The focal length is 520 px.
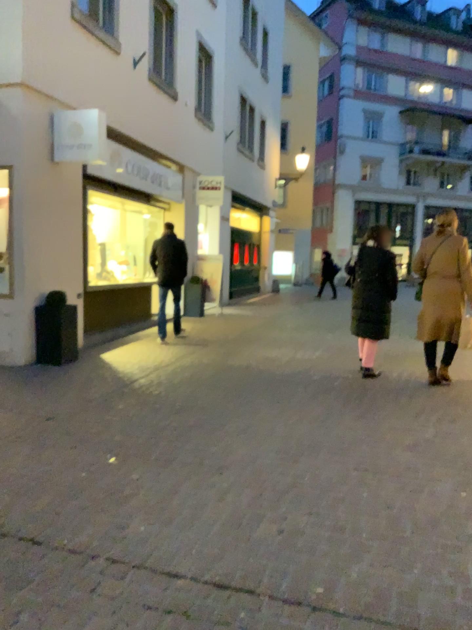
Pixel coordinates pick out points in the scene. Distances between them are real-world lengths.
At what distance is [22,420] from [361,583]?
3.15m

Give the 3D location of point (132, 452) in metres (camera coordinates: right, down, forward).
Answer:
(-0.68, 0.96, 3.48)

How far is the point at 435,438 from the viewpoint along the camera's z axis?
358cm

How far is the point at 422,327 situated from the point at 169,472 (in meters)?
2.82

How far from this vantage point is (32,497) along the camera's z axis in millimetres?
2883

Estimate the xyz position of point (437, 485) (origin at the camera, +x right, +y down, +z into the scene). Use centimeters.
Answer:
(110, 96, 285)

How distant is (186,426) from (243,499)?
1326 mm

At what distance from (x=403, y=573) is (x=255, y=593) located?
1.94 ft

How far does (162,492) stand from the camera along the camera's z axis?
9.46ft

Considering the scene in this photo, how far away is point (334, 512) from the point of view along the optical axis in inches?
102

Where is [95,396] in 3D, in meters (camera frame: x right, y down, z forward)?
(-1.31, 0.83, 4.93)

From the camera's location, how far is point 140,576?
2131 millimetres

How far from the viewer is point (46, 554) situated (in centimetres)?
231

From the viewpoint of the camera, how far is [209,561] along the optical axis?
2.21 metres

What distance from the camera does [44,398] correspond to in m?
4.89

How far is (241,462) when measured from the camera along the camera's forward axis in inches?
129
